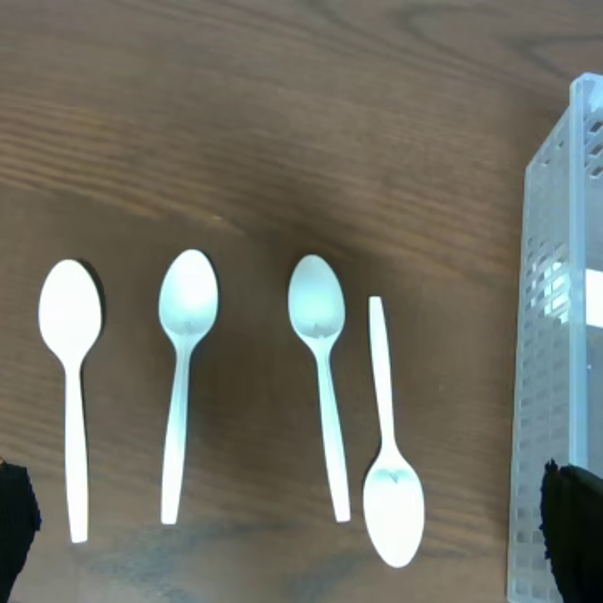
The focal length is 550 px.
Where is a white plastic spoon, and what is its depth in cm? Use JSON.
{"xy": [71, 312], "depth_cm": 34.1}
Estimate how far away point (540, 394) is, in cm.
32.4
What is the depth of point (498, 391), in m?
0.362
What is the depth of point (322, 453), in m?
0.335
